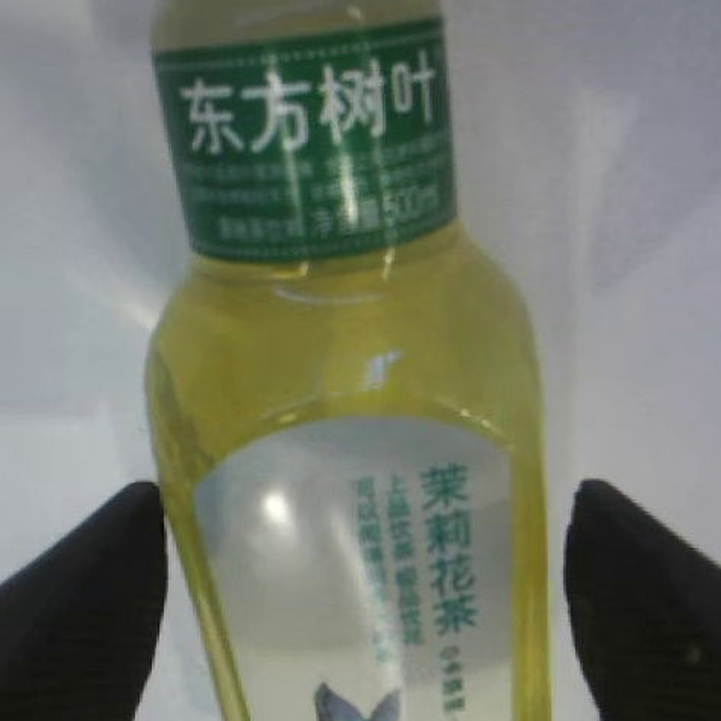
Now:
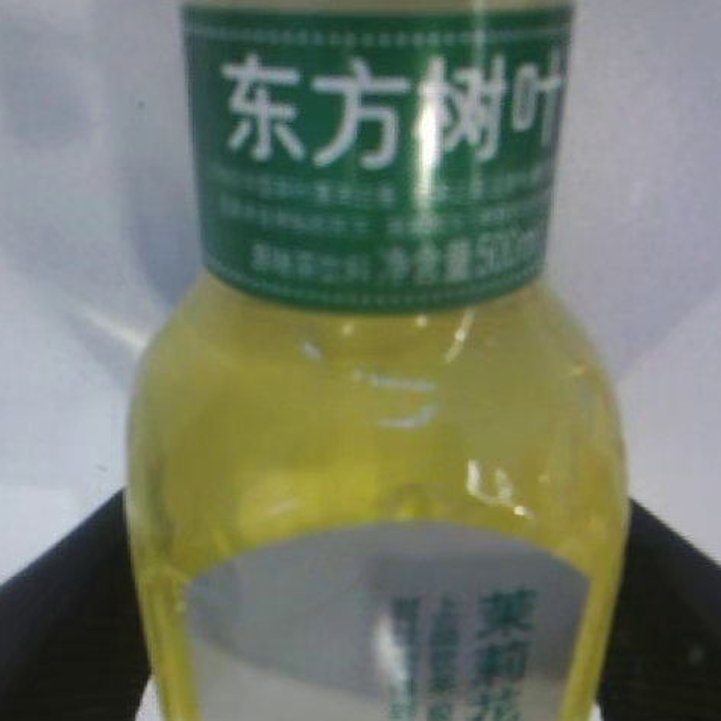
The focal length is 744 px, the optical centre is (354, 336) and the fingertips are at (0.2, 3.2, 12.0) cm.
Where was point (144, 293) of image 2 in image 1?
[152, 285]
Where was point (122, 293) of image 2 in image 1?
[136, 279]
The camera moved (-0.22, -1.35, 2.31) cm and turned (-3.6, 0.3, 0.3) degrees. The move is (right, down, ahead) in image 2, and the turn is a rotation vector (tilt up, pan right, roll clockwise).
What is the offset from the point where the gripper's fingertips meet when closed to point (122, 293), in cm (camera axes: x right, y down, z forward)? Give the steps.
Match in image 1: (136, 279)
Lens distortion: small
Without the rotation = (136, 279) rotated by (3.6, -0.3, -0.3) degrees = (130, 233)
Disparity in y = 233 − 293 = -60 px
Pixels from centre = 233 − 336 = -103 px
Depth = (focal length × move down − pixels from centre × move ahead) ÷ disparity = (744 × (-1.35) − (-103) × 2.31) ÷ (-60) = (-1004.4 − (-237.93)) ÷ (-60) = -766.47 ÷ (-60) = 12.8 cm
Right of the camera = (x − centre x) × depth ÷ focal length = (122 − 354) × 12.8 ÷ 744 = -4.0 cm
Down from the camera = (y − centre y) × depth ÷ focal length = (293 − 336) × 12.8 ÷ 744 = -0.7 cm
From the fingertips = (right, down, depth) − fingertips = (-4.0, -0.7, 12.8) − (0.2, 3.2, 12.0) = (-4.2, -3.9, 0.8) cm
Between the fingers? no
